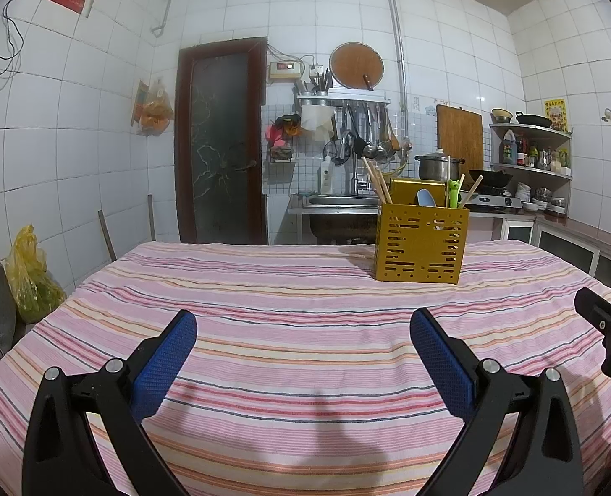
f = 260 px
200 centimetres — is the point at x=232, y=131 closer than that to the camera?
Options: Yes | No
Yes

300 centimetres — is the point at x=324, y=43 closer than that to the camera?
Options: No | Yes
Yes

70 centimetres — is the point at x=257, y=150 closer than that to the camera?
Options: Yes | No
No

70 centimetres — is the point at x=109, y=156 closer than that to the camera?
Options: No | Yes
No

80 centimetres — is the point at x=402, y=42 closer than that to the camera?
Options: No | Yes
No

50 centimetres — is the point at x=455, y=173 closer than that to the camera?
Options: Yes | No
No

